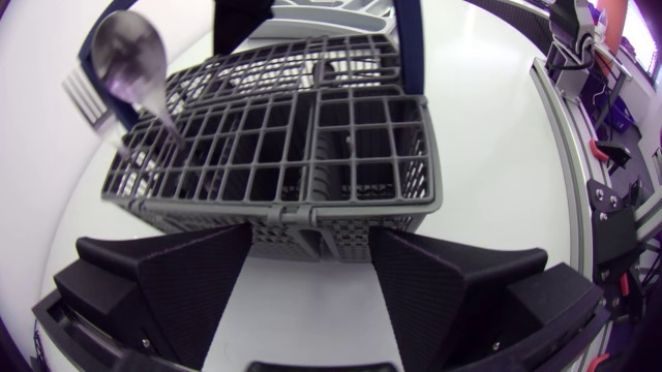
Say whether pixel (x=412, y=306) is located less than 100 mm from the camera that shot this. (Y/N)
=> Y
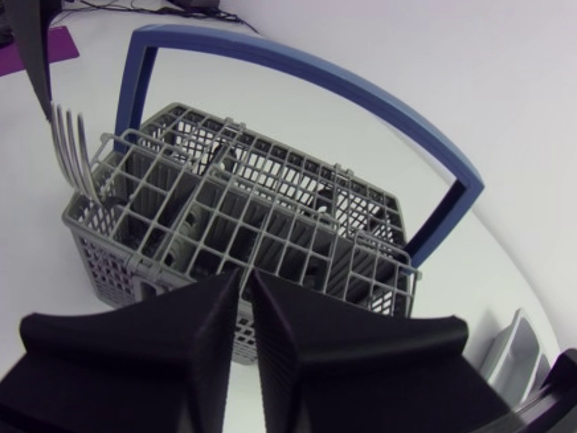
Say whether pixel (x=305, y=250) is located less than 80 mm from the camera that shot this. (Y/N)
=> N
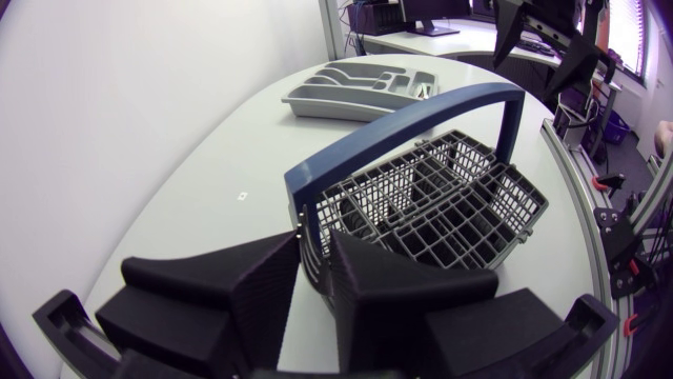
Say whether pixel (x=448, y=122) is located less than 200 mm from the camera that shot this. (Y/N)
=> N
